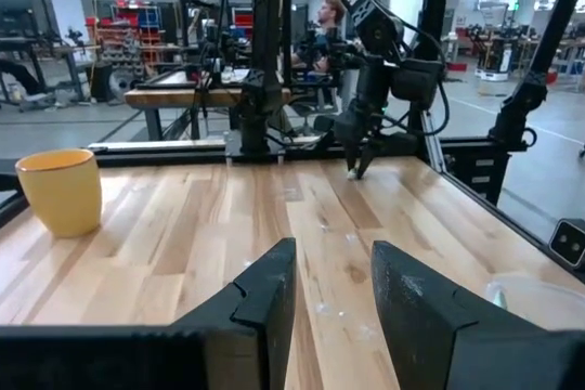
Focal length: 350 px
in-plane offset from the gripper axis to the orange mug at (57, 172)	left: 32cm / down: 6cm
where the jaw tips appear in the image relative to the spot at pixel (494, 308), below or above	above
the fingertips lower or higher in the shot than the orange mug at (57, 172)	lower
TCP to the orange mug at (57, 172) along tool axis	31cm
